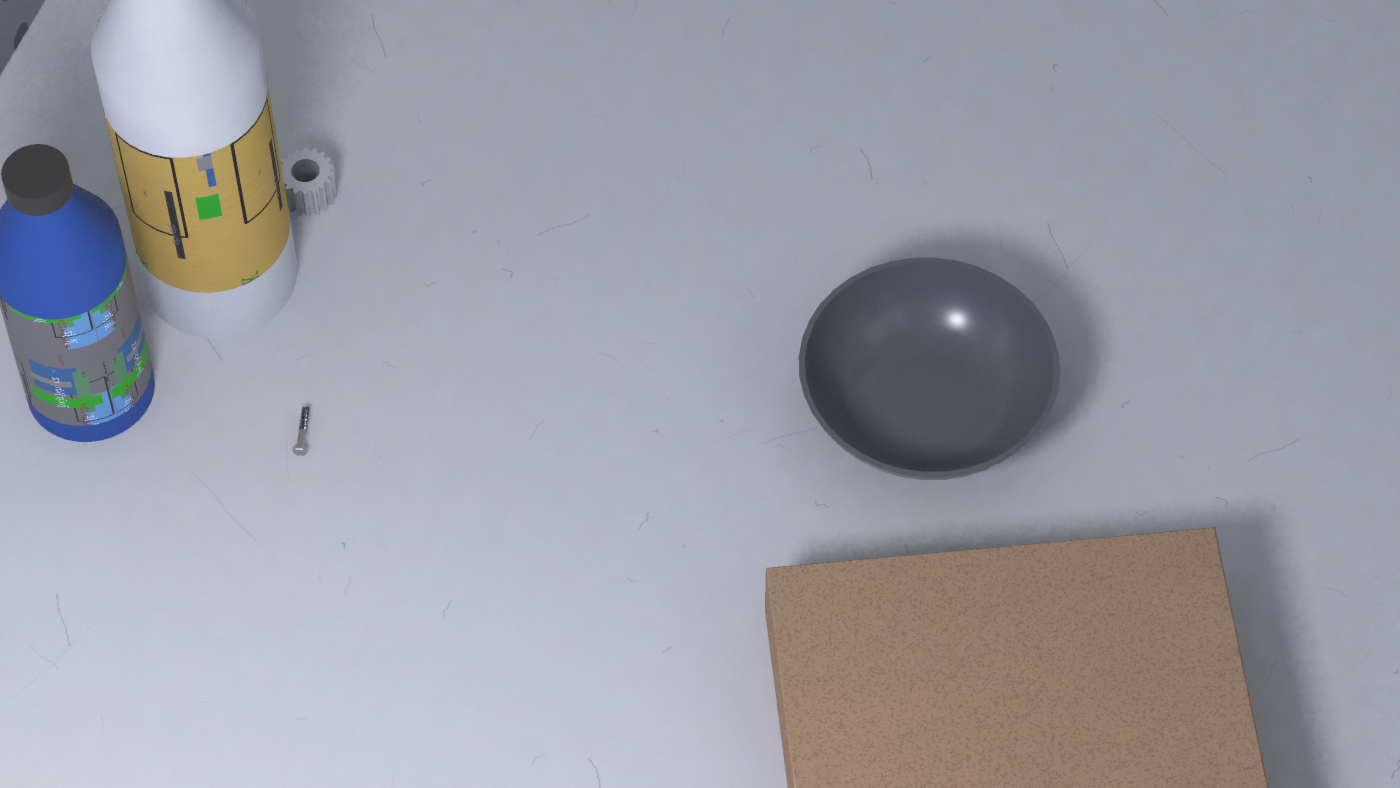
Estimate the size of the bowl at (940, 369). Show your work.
Real size: about 12.3 cm
Edge pixels: (799, 369), (1059, 369)
Apparent size = 1059 - 799 = 260 px
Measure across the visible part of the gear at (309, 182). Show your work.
Real size: about 3.3 cm
Edge pixels: (304, 148), (315, 213)
Apparent size = sqrt((315 - 304)^2 + (213 - 148)^2) = 66 px
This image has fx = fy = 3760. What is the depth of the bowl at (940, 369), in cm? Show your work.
Depth = focal length * real size / apparent size = 3760 * 12.3 / 260 = 177.9 cm
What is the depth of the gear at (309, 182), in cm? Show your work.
Depth = focal length * real size / apparent size = 3760 * 3.3 / 66 = 188.0 cm
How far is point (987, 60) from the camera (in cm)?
192.3
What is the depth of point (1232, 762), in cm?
166.3
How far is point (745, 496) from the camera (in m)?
1.784
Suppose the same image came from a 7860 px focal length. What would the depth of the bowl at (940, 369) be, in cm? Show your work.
Depth = focal length * real size / apparent size = 7860 * 12.3 / 260 = 371.8 cm
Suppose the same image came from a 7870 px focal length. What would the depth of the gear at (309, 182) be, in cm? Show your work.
Depth = focal length * real size / apparent size = 7870 * 3.3 / 66 = 393.5 cm
